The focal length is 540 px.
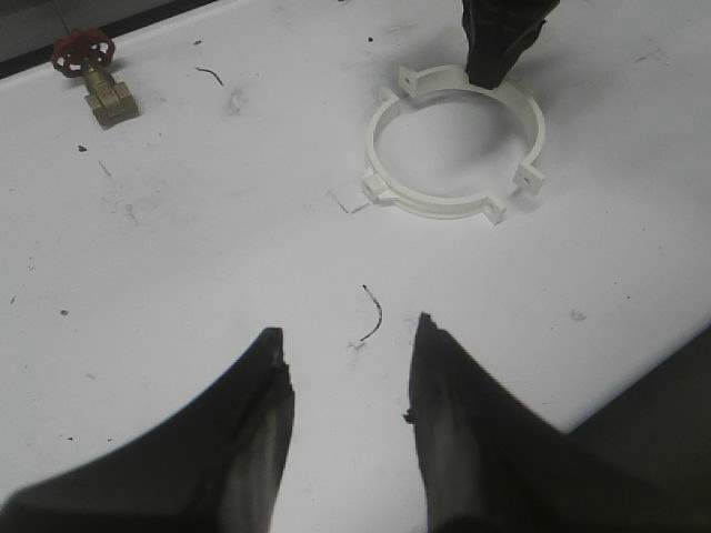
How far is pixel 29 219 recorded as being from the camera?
0.41 metres

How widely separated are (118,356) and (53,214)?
13.1 cm

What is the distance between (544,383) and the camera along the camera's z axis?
351 millimetres

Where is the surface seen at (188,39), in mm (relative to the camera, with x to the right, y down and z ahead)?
(-156, -188, 509)

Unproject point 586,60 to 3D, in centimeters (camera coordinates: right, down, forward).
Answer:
(20.8, -16.4, 49.8)

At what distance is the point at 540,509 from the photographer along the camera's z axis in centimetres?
6.2

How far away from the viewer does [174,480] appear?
6.5 cm

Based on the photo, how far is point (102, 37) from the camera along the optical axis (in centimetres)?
44.9

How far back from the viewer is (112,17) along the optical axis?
0.51m

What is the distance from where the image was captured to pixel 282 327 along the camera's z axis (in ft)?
1.21

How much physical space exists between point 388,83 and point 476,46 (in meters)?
0.15

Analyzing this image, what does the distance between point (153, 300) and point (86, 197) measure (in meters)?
0.11

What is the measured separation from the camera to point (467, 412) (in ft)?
0.28

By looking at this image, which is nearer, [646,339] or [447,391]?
[447,391]

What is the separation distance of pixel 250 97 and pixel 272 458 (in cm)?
41.9

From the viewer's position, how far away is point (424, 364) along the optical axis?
0.11 m

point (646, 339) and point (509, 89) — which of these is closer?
point (646, 339)

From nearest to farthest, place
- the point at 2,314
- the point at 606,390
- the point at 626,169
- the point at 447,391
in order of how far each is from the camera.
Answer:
1. the point at 447,391
2. the point at 606,390
3. the point at 2,314
4. the point at 626,169

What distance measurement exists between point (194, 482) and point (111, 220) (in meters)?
0.39

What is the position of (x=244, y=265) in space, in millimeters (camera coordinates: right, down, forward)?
(-80, 17, 392)

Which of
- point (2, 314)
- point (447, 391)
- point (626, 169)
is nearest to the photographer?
point (447, 391)

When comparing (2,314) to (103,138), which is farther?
(103,138)

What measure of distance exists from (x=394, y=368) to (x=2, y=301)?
272 millimetres
